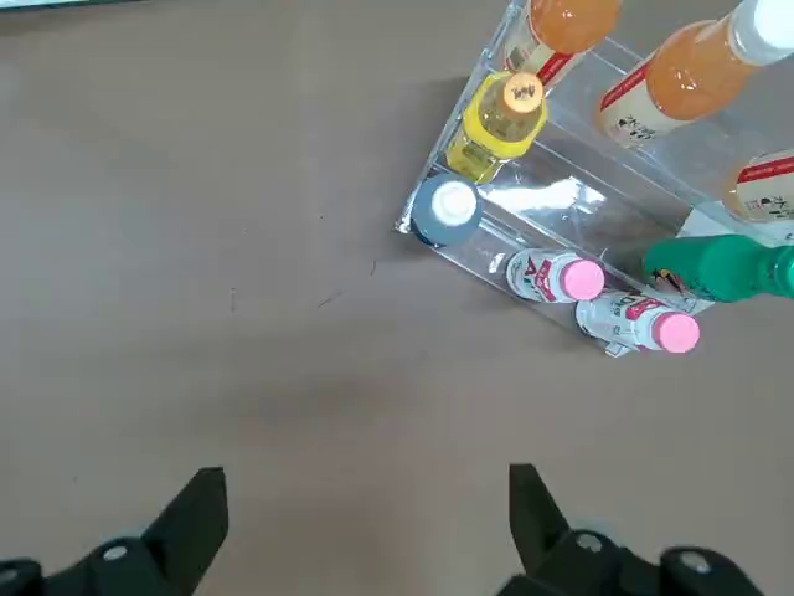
Input: Need the left-right offset of the orange bottle seen at [699, 71] wrt the fingertips. Answer in inches. A rough figure will do.
Output: Roughly 8 inches right.
Input: How much more must the gripper move forward for its fingers to be level with the orange bottle seen at [699, 71] (inches)? A rough figure will do.
Output: Around 7 inches forward.
Input: How much should the claw move across and up or down to aim at the paler yellow bottle seen at [505, 112] (inches)? A rough figure will do.
Output: Correction is 3 inches right and 7 inches up.
Input: To line the tool tip up with the orange bottle seen at [699, 71], do you move up or down in the image?
Output: Up, in its own frame.
